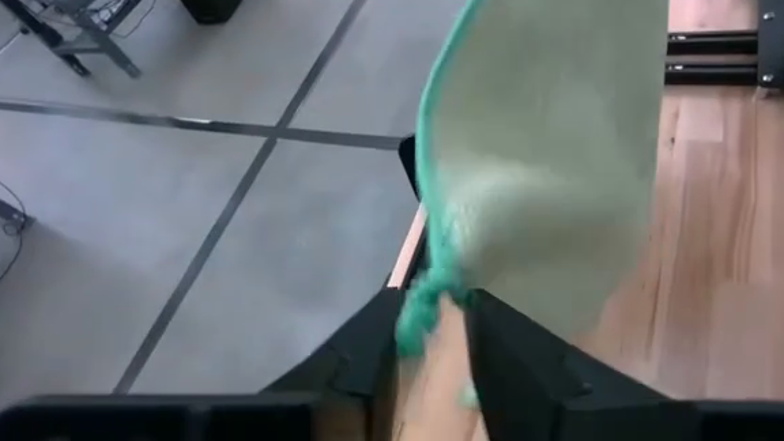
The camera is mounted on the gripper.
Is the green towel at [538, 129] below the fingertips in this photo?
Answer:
No.
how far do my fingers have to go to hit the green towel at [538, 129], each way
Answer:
35 mm right, 38 mm up, 53 mm forward.
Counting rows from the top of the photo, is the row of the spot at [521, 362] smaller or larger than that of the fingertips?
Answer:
Larger.
